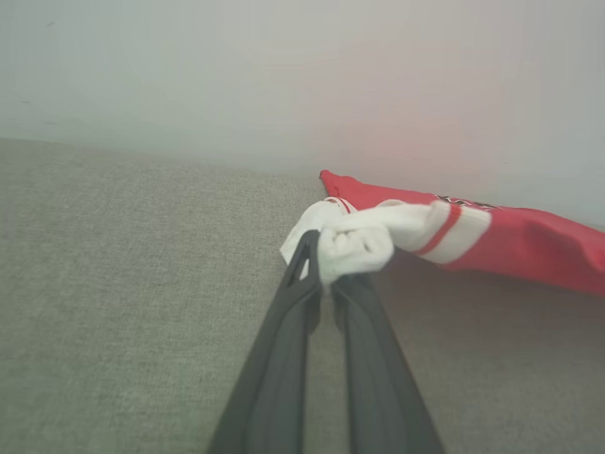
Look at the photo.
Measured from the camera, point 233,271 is 209 millimetres away.
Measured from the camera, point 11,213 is 220 millimetres away.
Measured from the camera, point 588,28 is 319 millimetres away.
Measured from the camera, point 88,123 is 377 millimetres away.
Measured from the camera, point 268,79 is 349 millimetres away.
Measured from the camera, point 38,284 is 182 millimetres away.
